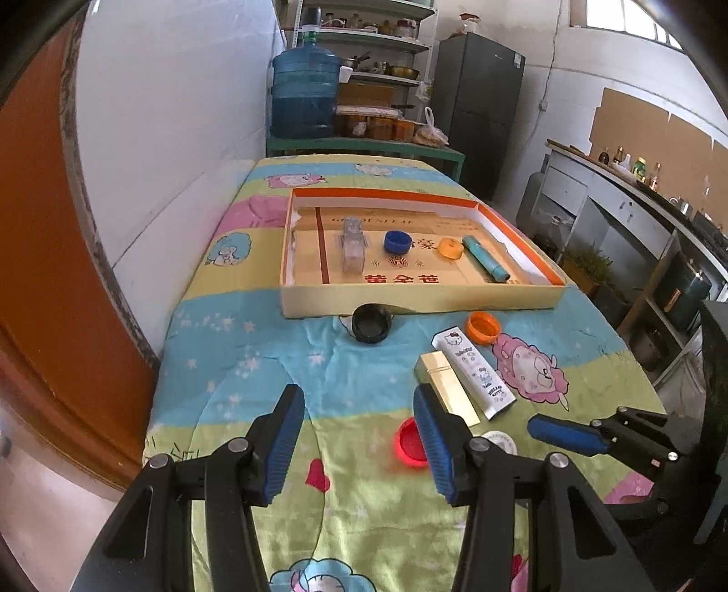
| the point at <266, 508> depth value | 11.6cm |
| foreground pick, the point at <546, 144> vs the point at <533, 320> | the point at <533, 320> |
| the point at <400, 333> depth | 21.9cm |
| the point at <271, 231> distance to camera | 32.2cm |
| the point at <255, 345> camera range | 19.4cm |
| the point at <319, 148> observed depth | 90.1cm |
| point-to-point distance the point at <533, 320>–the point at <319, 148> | 97.0cm |
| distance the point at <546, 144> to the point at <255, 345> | 165.8cm |
